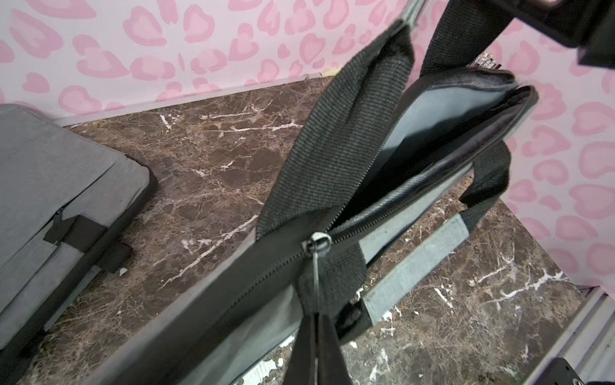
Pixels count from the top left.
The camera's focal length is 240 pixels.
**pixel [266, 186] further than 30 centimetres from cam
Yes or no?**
yes

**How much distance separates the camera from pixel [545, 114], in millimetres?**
500 millimetres from the camera.

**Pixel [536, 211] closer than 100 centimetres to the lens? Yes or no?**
yes

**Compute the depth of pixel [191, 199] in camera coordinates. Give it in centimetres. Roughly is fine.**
Approximately 43 centimetres.

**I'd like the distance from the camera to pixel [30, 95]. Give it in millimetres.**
About 427 millimetres from the camera.

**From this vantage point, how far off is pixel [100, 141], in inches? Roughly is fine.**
I'd say 18 inches.

